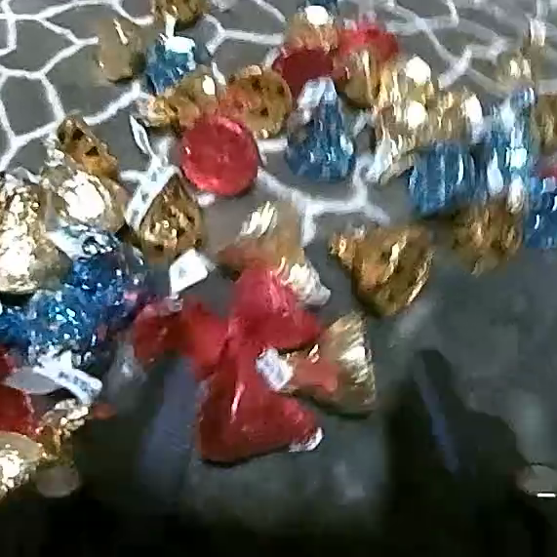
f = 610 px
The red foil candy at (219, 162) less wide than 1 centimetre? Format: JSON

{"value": false}

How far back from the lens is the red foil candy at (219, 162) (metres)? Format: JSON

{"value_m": 0.161}

